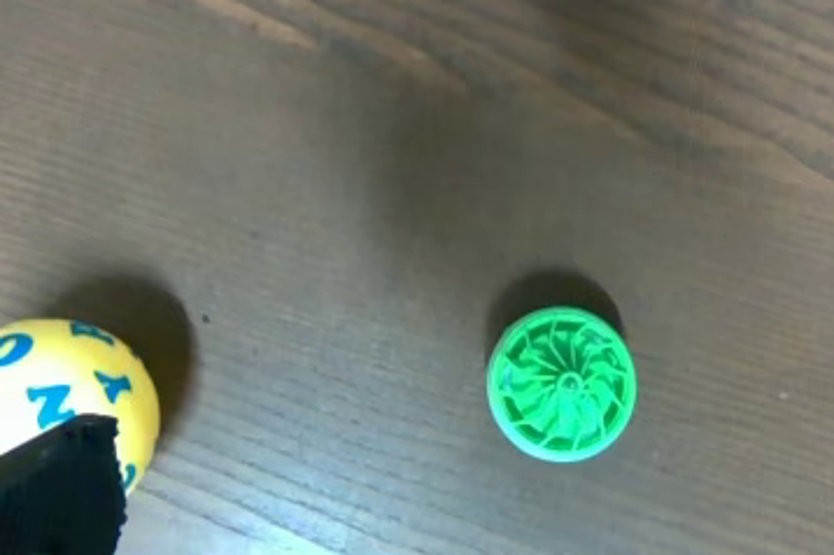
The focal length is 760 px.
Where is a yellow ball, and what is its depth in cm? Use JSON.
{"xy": [50, 371], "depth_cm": 21.9}
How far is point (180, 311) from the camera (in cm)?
28.0
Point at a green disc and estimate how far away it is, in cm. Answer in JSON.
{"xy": [562, 376], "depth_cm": 25.7}
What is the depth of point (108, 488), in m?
0.09
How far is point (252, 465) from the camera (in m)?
0.27
